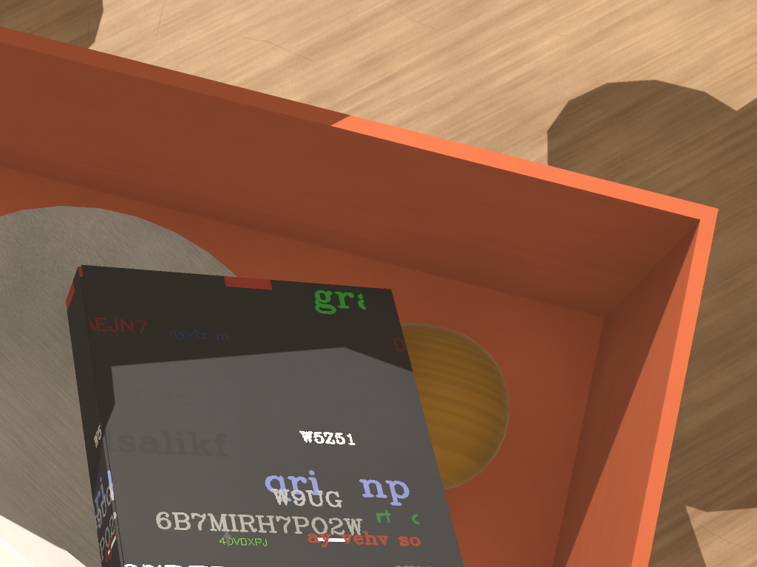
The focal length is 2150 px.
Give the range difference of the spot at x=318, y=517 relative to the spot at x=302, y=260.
-0.165 meters.

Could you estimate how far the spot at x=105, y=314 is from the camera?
0.800 meters.

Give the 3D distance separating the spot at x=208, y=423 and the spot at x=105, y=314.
0.059 meters.

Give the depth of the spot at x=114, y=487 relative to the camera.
0.748 meters.

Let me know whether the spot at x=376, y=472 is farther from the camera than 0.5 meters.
Yes.

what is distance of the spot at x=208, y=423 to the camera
0.782 meters.

